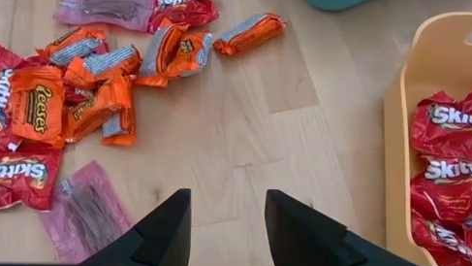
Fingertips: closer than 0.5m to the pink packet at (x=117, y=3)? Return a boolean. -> true
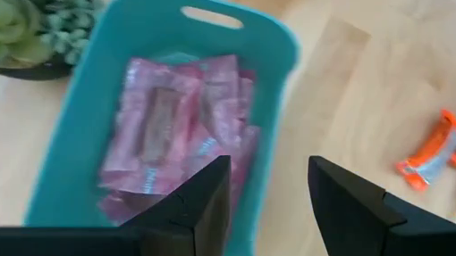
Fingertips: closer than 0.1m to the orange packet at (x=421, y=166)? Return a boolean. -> false
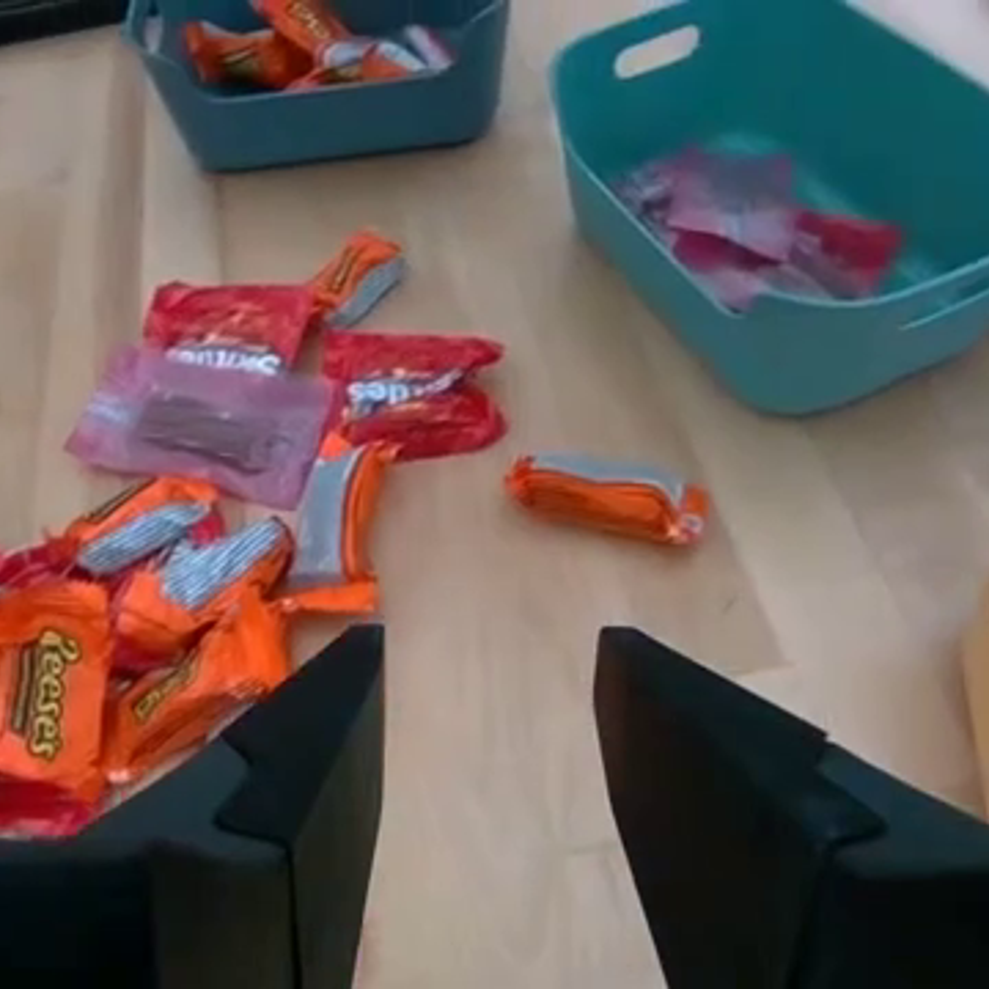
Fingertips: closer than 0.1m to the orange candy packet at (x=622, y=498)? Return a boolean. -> false
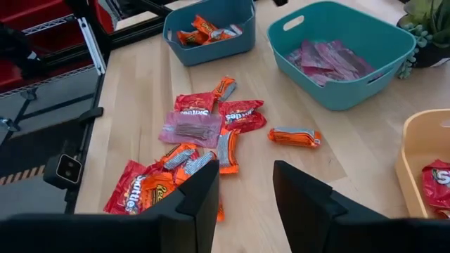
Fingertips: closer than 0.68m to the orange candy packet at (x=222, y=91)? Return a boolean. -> true
